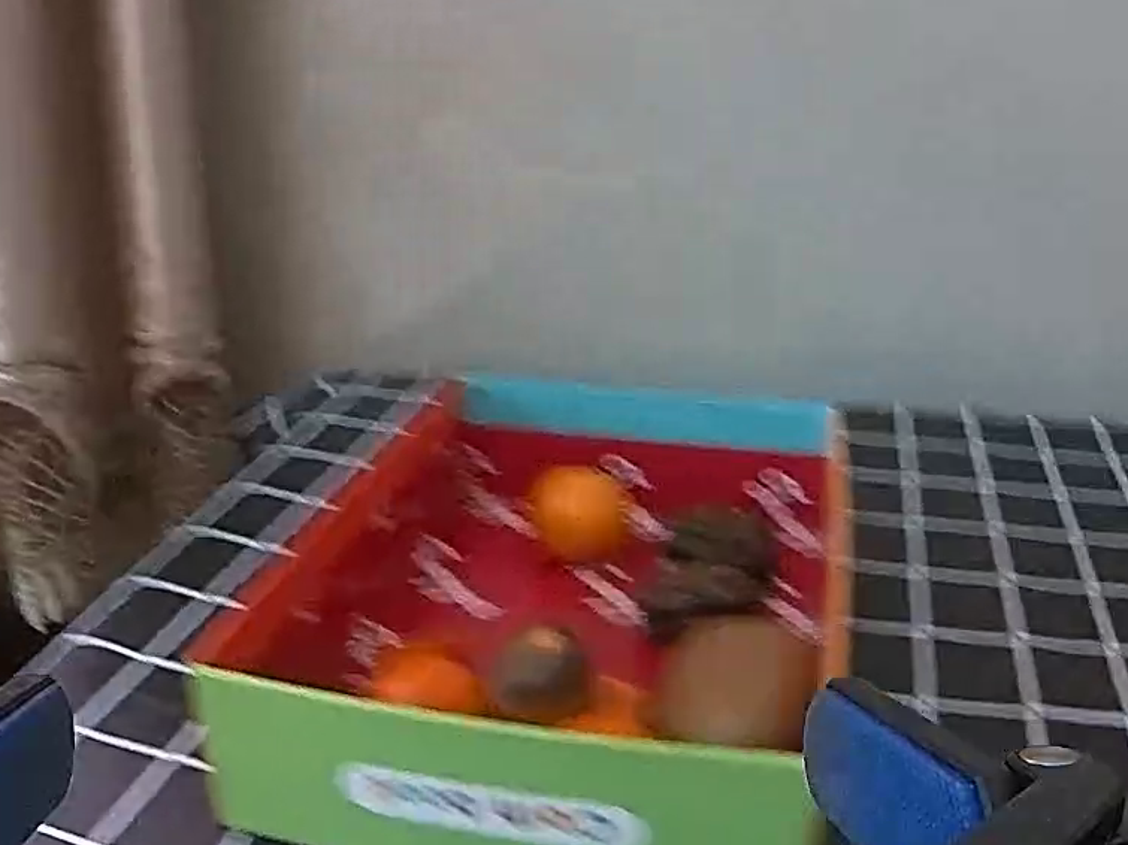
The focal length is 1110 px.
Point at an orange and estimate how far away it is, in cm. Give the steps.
Location: (572, 503)
Edges: (529, 515), (629, 515)
Size in the image = 629 - 529 = 100 px
Actual size: about 4.0 cm
Depth = focal length * actual size / size in the image = 1110 * 4.0 / 100 = 44.4 cm
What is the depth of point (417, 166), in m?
0.691
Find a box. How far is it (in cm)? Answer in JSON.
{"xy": [423, 550], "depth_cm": 46.4}
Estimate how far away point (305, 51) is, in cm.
68.8
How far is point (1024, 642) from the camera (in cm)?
37.9
